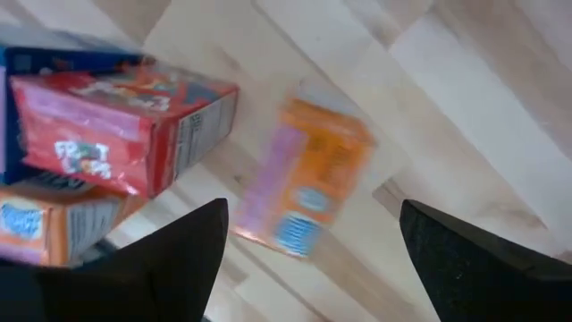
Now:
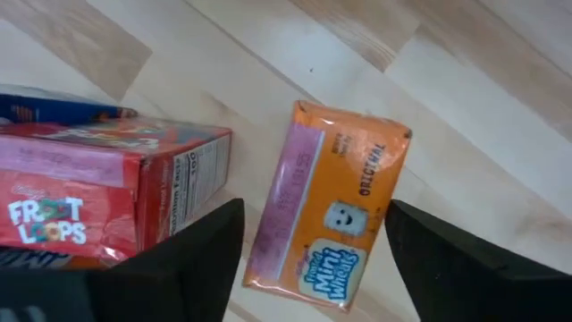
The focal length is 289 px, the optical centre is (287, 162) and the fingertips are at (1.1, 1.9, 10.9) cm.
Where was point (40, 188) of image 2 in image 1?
[77, 134]
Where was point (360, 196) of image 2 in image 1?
[327, 186]
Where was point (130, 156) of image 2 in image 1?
[144, 119]
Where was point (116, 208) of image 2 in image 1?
[133, 157]
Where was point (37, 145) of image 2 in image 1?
[75, 102]
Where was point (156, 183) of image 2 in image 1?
[164, 141]
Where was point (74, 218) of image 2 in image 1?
[102, 160]
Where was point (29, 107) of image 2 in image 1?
[65, 59]
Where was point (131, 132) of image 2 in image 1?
[148, 88]
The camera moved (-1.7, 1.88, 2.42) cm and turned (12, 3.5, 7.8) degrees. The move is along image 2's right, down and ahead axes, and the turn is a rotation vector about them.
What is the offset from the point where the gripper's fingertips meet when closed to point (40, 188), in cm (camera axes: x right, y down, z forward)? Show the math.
In image 1: (77, 134)
Lens distortion: small
Corrected for the turn = (77, 134) rotated by (-12, -3.5, -7.8) degrees = (48, 227)
Parallax in y = 227 − 188 = 39 px
Pixels from centre = 227 − 162 = 65 px
Depth = (focal length × move down − pixels from centre × move ahead) ÷ parallax = (289 × 1.88 − 65 × 2.42) ÷ 39 = (543.32 − 157.3) ÷ 39 = 386.02 ÷ 39 = 9.9 cm
Right of the camera = (x − centre x) × depth ÷ focal length = (40 − 287) × 9.9 ÷ 289 = -8.5 cm
Down from the camera = (y − centre y) × depth ÷ focal length = (188 − 162) × 9.9 ÷ 289 = 0.9 cm
From the fingertips = (right, down, depth) − fingertips = (-8.5, 0.9, 9.9) − (1.1, 1.9, 10.9) = (-9.6, -1.0, -1.0) cm
Between the fingers? no
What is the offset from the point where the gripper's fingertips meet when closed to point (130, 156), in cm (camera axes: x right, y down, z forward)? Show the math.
In image 1: (144, 119)
Lens distortion: small
Corrected for the turn = (144, 119) rotated by (-12, -3.5, -7.8) degrees = (121, 201)
Parallax in y = 201 − 156 = 45 px
Pixels from centre = 201 − 162 = 39 px
Depth = (focal length × move down − pixels from centre × move ahead) ÷ parallax = (289 × 1.88 − 39 × 2.42) ÷ 45 = (543.32 − 94.38) ÷ 45 = 448.94 ÷ 45 = 10.0 cm
Right of the camera = (x − centre x) × depth ÷ focal length = (130 − 287) × 10.0 ÷ 289 = -5.4 cm
Down from the camera = (y − centre y) × depth ÷ focal length = (156 − 162) × 10.0 ÷ 289 = -0.2 cm
From the fingertips = (right, down, depth) − fingertips = (-5.4, -0.2, 10.0) − (1.1, 1.9, 10.9) = (-6.5, -2.1, -0.9) cm
Between the fingers? no
